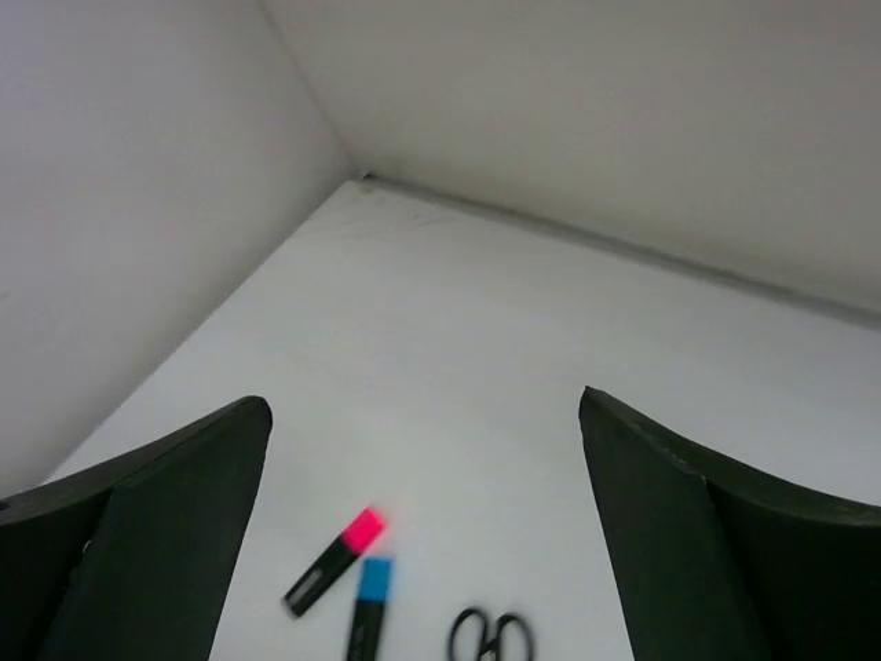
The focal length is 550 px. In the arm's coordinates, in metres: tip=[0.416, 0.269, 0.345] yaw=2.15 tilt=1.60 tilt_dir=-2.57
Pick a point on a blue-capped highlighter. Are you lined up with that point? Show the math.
Blue-capped highlighter: pixel (368, 613)
Where the gripper would land if lowered straight down: (574, 649)
Gap right in the picture ≈ -0.154 m
Gap up in the picture ≈ 0.031 m
Picture right, in the arm's axes = (cos(yaw), sin(yaw)) = (cos(2.15), sin(2.15)) = (-0.547, 0.837)
Picture up, in the arm's axes = (-sin(yaw), cos(yaw)) = (-0.837, -0.547)
Move = gap right · picture right + gap up · picture up = -0.154 · (-0.547, 0.837) + 0.031 · (-0.837, -0.547) = (0.058, -0.146) m
New position = tip + move = (0.416, 0.269) + (0.058, -0.146) = (0.474, 0.123) m
Distance to move = √(0.058² + (-0.146)²) = 0.157 m
Lined up (within 0.02 m)? 0.157 ≥ 0.02, so no
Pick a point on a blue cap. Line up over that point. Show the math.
Blue cap: pixel (377, 568)
Where the gripper would land if lowered straight down: (574, 649)
Gap right in the picture ≈ -0.147 m
Gap up in the picture ≈ 0.065 m
Picture right, in the arm's axes = (cos(yaw), sin(yaw)) = (cos(2.15), sin(2.15)) = (-0.547, 0.837)
Picture up, in the arm's axes = (-sin(yaw), cos(yaw)) = (-0.837, -0.547)
Move = gap right · picture right + gap up · picture up = -0.147 · (-0.547, 0.837) + 0.065 · (-0.837, -0.547) = (0.026, -0.159) m
New position = tip + move = (0.416, 0.269) + (0.026, -0.159) = (0.442, 0.110) m
Distance to move = √(0.026² + (-0.159)²) = 0.161 m
Already lined up (within 0.02 m)? 0.161 ≥ 0.02, so no
